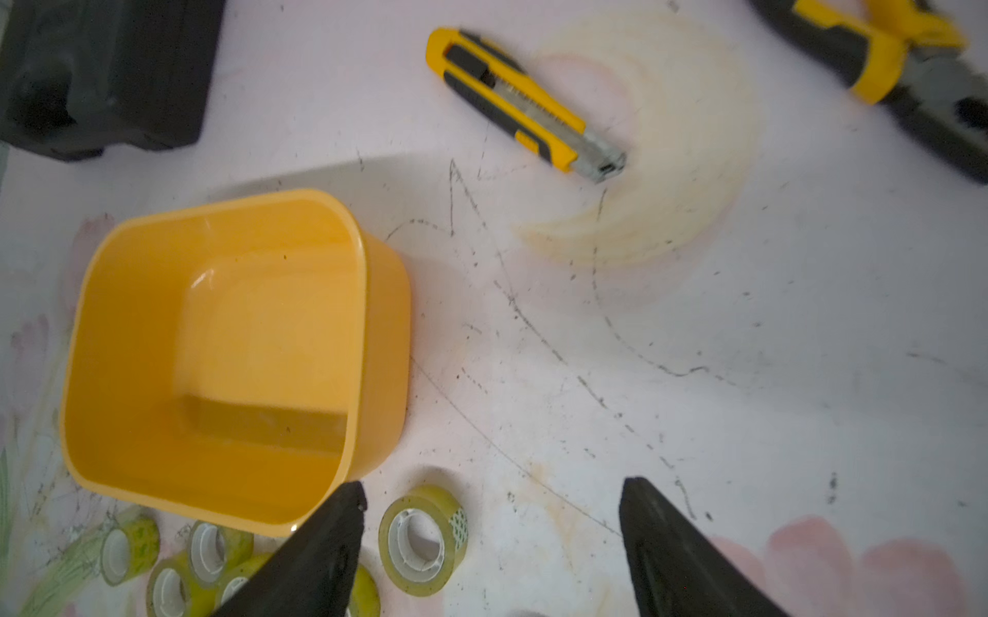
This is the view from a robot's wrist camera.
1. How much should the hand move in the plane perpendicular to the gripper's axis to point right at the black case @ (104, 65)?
left by 12.5 in; up by 4.9 in
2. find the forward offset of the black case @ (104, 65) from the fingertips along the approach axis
roughly 10.6 in
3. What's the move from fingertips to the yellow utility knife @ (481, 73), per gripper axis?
left by 0.2 in; up by 4.3 in; forward by 7.4 in
